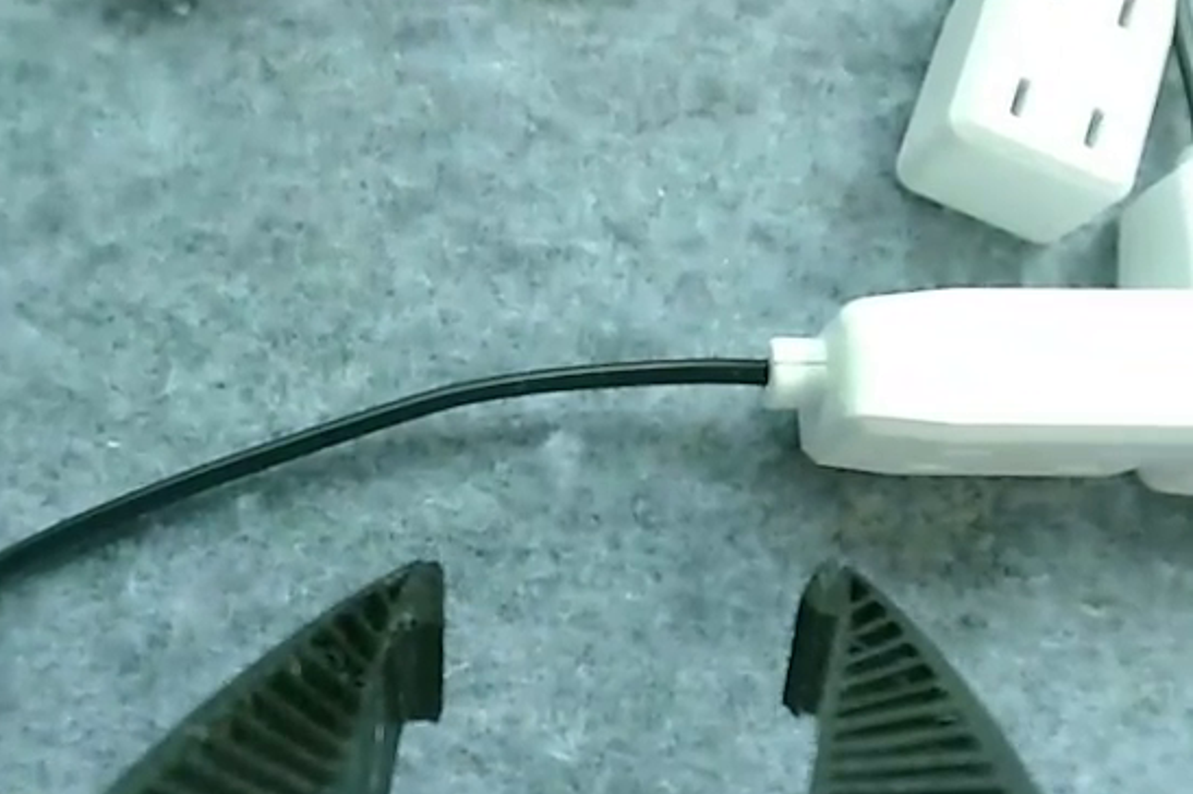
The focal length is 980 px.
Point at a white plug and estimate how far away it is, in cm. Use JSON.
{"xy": [938, 382], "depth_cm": 12.9}
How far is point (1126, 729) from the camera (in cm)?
14.5
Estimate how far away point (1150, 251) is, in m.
0.152
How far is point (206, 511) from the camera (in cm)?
14.5
